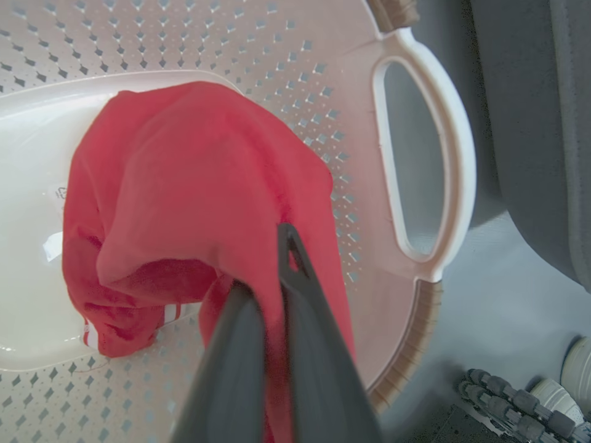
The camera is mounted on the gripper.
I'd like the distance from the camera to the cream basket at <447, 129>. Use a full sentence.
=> The cream basket at <447, 129> lies at roughly 110 mm from the camera.
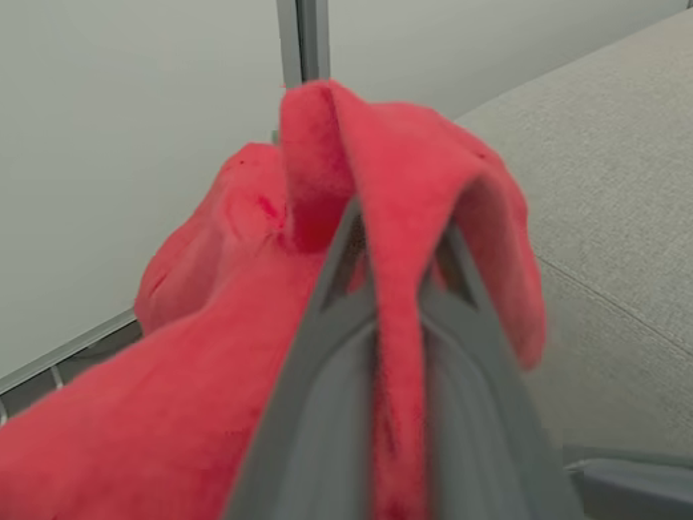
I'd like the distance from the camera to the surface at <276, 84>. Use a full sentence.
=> The surface at <276, 84> lies at roughly 757 mm from the camera.
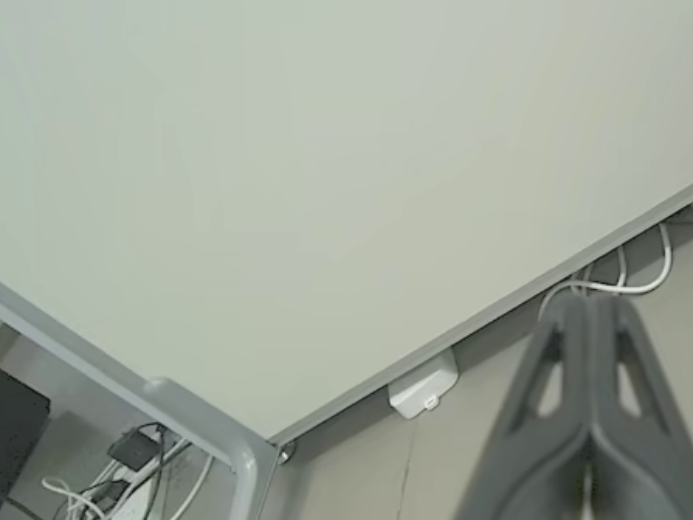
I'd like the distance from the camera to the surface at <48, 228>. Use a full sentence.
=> The surface at <48, 228> lies at roughly 913 mm from the camera.
